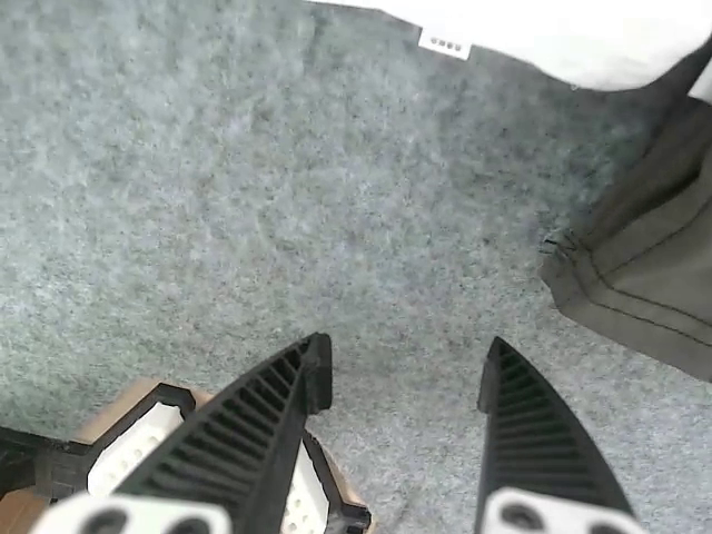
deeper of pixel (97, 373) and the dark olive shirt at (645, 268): pixel (97, 373)
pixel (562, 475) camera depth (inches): 3
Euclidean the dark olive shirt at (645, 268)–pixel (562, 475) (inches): 3
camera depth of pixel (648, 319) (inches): 6
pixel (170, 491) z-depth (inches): 3
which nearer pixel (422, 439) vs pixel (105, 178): pixel (105, 178)
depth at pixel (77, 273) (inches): 8
